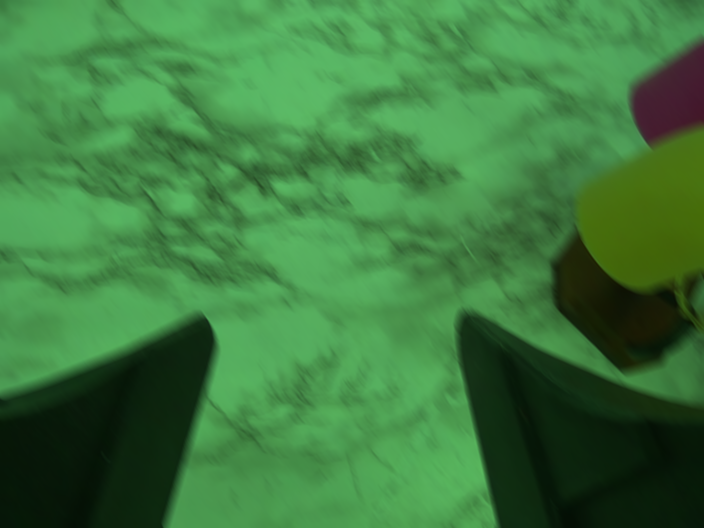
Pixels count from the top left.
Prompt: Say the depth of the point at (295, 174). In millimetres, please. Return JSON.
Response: {"answer_mm": 363}

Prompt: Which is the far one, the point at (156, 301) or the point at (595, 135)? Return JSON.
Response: {"answer": "point at (595, 135)"}

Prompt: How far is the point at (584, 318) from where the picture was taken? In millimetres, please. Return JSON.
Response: {"answer_mm": 387}

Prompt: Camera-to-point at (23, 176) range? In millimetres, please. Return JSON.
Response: {"answer_mm": 302}

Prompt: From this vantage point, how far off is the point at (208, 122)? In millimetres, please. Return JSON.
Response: {"answer_mm": 355}

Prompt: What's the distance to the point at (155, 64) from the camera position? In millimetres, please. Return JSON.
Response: {"answer_mm": 357}

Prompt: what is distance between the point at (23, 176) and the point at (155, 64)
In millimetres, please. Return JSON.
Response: {"answer_mm": 137}

